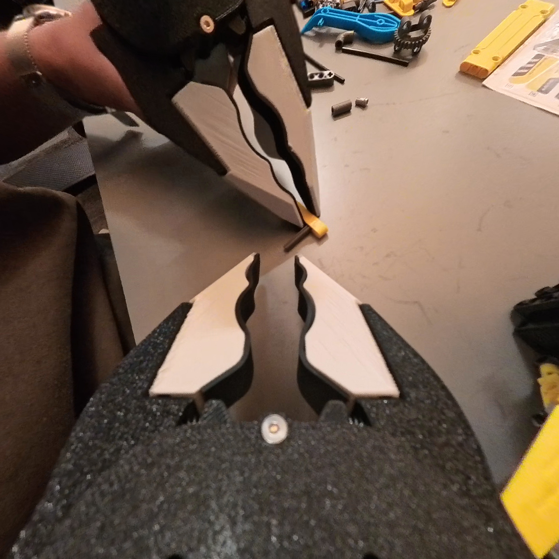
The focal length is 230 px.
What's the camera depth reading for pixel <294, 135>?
14.0 centimetres

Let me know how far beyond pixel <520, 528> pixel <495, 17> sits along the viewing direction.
15.1 centimetres

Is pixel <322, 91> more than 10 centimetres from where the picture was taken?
Yes

